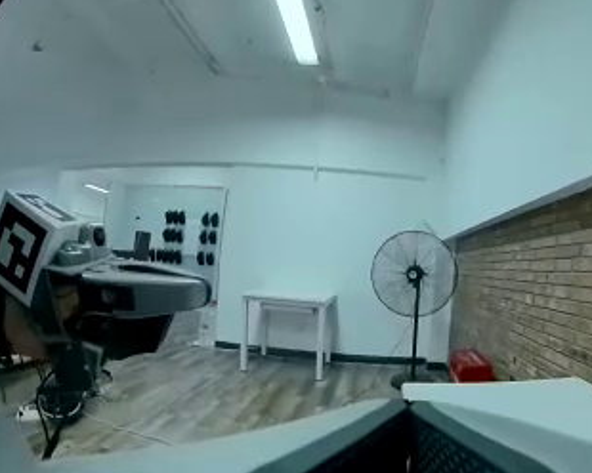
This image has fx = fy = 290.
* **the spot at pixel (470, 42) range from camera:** 1.96 m
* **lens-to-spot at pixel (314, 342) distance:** 3.22 m
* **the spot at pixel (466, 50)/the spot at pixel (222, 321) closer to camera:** the spot at pixel (466, 50)
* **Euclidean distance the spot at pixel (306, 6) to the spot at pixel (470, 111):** 1.53 m
